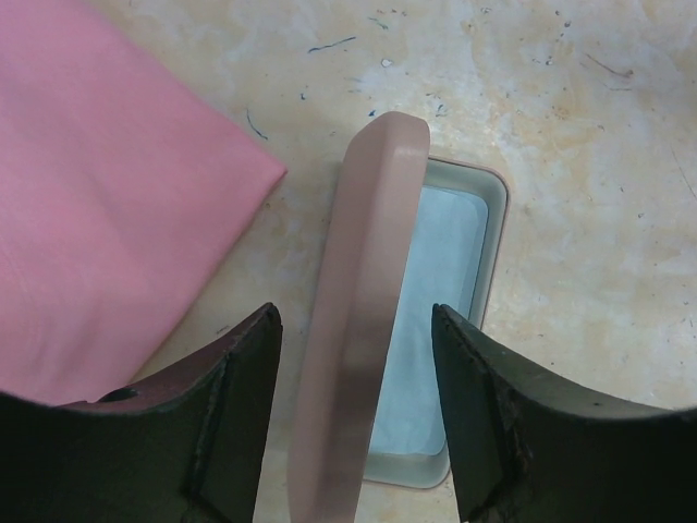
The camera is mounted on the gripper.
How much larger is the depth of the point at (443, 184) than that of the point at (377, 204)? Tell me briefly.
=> Something like 0.08 m.
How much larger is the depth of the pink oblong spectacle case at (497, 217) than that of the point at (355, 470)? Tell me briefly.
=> Something like 0.08 m.
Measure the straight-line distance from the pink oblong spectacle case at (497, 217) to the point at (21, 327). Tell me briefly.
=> Looks like 0.23 m.
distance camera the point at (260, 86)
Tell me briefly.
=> It's roughly 0.21 m from the lens.
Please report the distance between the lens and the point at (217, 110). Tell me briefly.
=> 0.21 m, roughly.
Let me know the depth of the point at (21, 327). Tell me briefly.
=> That's 0.19 m.
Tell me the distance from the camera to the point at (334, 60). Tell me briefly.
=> It's 0.21 m away.
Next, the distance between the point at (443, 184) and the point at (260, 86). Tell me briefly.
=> Roughly 0.10 m in a straight line.
